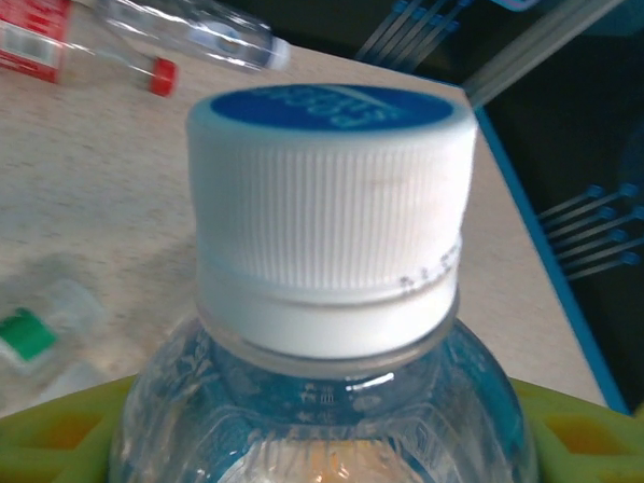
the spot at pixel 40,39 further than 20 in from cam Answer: No
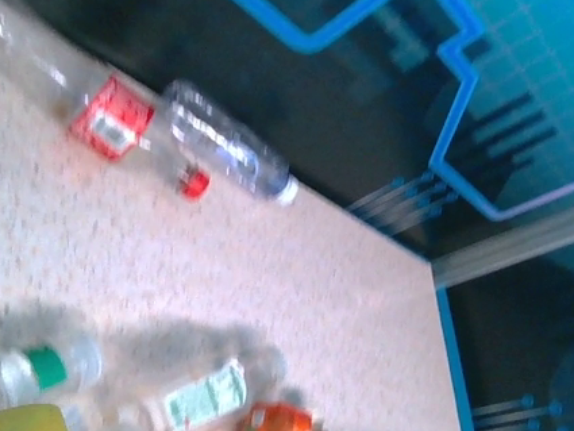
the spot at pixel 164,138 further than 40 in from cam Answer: No
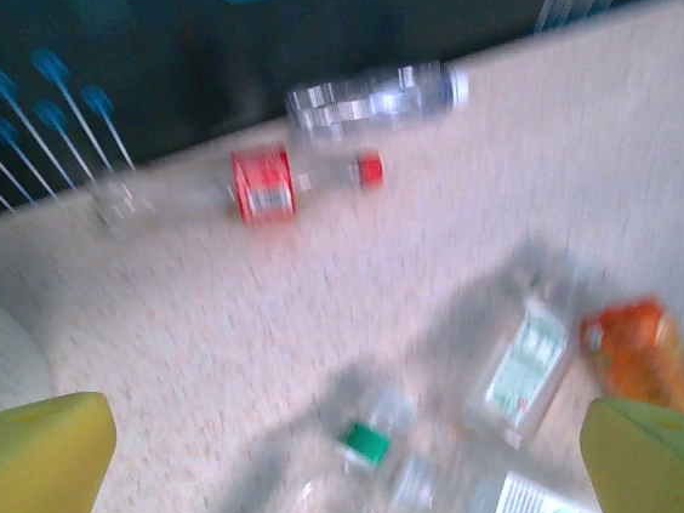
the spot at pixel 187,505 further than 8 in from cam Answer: Yes
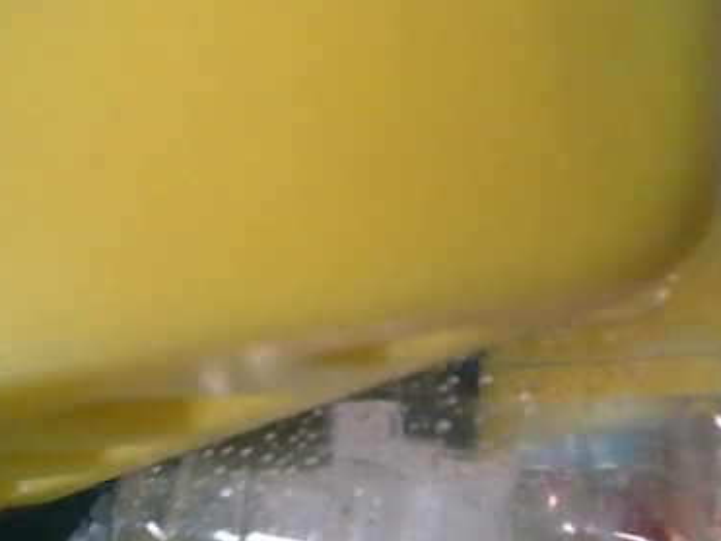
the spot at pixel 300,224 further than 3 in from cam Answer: No
